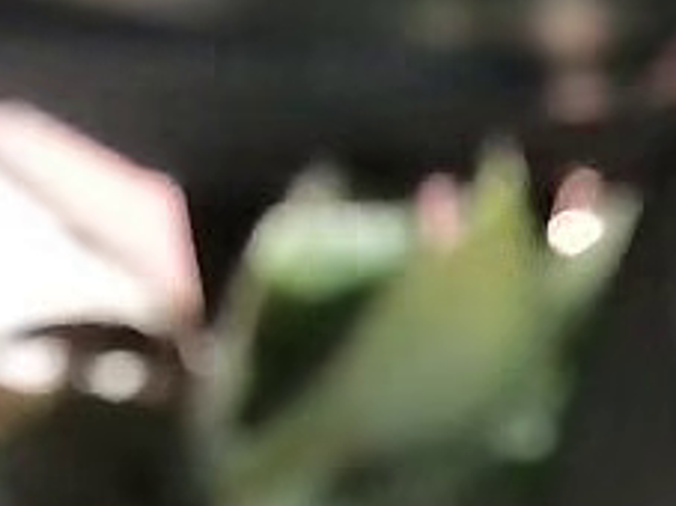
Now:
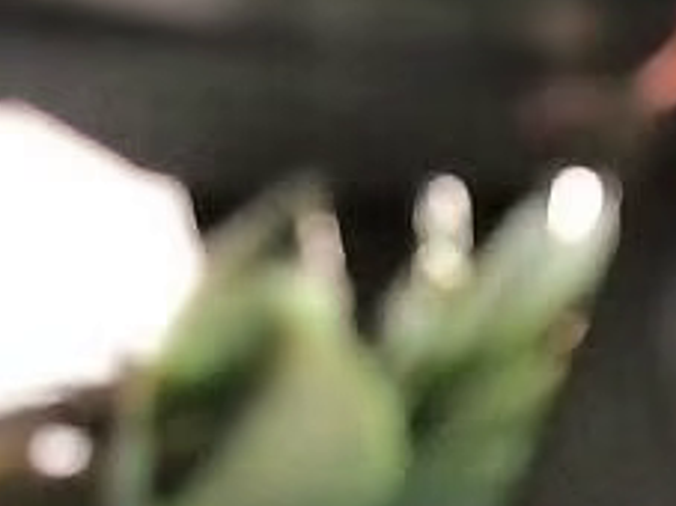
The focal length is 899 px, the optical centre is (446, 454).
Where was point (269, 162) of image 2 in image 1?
on the gripper
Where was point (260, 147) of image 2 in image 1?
on the gripper
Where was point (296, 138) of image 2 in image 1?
on the gripper
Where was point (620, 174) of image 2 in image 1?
on the gripper
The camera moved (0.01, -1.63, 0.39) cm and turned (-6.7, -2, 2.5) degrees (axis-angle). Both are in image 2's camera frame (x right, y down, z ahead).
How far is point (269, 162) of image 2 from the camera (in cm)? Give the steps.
Match in image 1: it moves with the camera, so can't triangulate
Estimated depth ≈ 6.8 cm
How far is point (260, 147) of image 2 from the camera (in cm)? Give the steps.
Match in image 1: it moves with the camera, so can't triangulate
Estimated depth ≈ 6.7 cm
